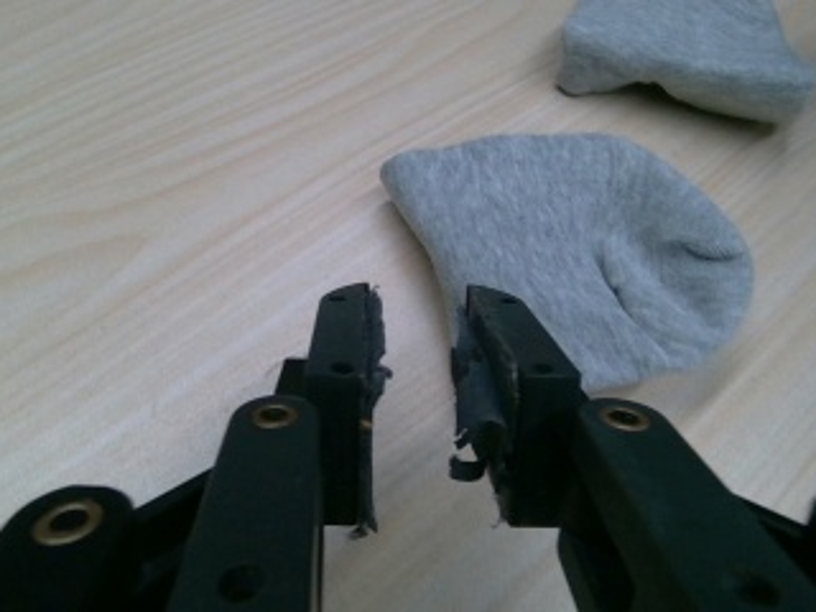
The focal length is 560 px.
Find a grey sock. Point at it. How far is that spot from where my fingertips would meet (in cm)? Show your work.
Where the fingertips would meet: pixel (419, 343), depth ~ 11.4 cm
Grey sock: pixel (562, 220), depth ~ 15.3 cm
Forward = object depth - fingertip depth = 15.3 - 11.4 = 3.9 cm
Right of the fingertips ~ 4.3 cm
Down from the fingertips ~ -3.1 cm
Total distance = sqrt(forward**2 + right**2 + down**2) = sqrt(3.9**2 + 4.3**2 + (-3.1)**2) = 6.6 cm
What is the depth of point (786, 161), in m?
0.193
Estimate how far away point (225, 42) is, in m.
0.218
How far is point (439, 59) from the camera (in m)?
0.217
